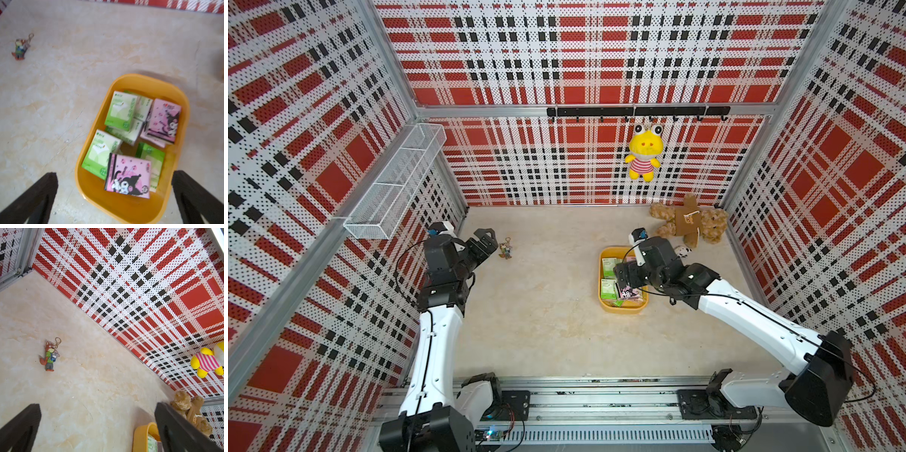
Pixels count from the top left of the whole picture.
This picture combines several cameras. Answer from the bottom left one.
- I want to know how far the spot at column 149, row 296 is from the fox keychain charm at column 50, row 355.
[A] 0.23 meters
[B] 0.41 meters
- B
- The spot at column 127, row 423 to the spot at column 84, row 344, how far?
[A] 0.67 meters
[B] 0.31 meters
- B
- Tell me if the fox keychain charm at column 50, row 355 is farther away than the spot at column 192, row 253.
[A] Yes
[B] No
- B
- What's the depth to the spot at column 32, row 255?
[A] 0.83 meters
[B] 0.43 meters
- B
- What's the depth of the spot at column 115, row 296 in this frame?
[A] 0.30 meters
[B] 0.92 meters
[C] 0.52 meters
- C
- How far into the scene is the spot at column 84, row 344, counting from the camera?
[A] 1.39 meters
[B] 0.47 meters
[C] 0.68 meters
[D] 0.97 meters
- B
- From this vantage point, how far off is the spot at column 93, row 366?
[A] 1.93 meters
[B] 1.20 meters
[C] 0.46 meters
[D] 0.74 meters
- C
